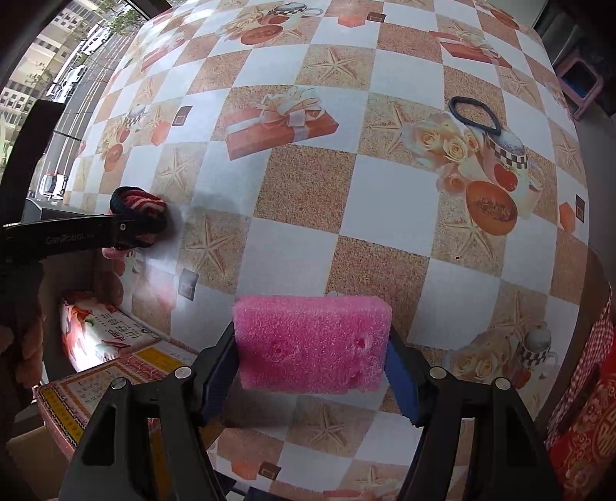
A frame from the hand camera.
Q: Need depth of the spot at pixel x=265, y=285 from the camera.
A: About 17.3 cm from the camera.
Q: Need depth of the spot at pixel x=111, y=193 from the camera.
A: About 21.1 cm from the camera.
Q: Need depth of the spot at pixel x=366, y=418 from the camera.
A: About 16.0 cm from the camera.
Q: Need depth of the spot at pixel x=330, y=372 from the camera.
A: About 9.8 cm from the camera.
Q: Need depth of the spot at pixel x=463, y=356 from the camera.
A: About 14.6 cm from the camera.
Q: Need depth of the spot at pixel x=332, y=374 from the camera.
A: About 9.8 cm from the camera.
